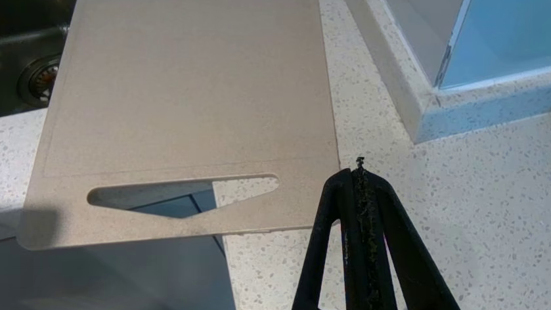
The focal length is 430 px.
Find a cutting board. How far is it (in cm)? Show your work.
Location: (190, 99)
Edges: (50, 106), (327, 84)
Span in the image = sqrt((327 - 50)^2 + (106 - 84)^2) = 278 px
True span ≈ 24.4 cm
Distance from the camera = focal length * true span / span in the image = 430 * 24.4 / 278 = 37.7 cm
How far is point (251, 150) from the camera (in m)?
0.347
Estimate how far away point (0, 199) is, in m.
0.336
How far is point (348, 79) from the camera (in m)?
0.375
